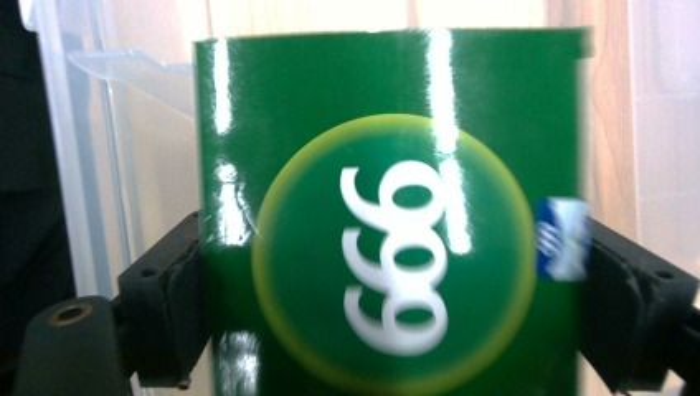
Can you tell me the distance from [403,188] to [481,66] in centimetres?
2.6

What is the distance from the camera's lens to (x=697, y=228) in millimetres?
194

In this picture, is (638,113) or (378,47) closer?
(378,47)

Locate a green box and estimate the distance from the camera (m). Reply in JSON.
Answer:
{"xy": [388, 165], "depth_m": 0.066}

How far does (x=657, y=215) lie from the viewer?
191mm

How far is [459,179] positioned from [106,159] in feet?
0.53

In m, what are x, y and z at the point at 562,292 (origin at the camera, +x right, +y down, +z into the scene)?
(0.042, 0.019, 0.070)

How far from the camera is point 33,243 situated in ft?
0.68

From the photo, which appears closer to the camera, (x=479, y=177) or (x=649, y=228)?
(x=479, y=177)

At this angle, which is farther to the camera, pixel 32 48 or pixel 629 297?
pixel 32 48

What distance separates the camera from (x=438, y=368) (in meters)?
0.07

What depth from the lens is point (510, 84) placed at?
6.6cm

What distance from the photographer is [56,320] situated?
0.06 m

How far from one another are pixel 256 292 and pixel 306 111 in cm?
3.6

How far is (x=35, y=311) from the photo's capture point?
0.815 feet

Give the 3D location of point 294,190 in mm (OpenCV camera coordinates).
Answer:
(-10, -1, 66)

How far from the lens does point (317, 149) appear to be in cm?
6.6
